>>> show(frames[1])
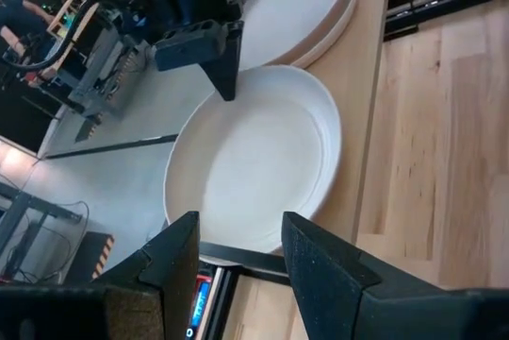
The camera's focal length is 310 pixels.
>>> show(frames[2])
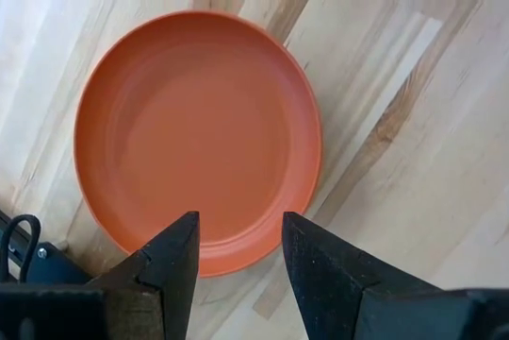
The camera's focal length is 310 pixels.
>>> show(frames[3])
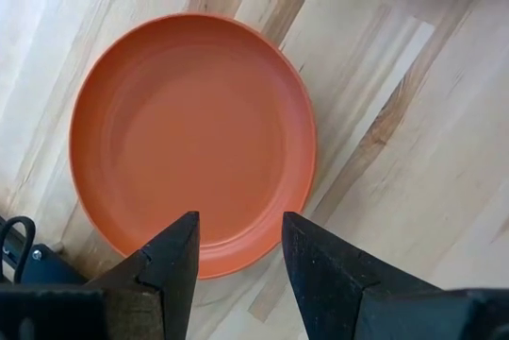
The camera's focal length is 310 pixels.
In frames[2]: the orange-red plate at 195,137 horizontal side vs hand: left
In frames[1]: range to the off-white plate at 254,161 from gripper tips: 210 millimeters
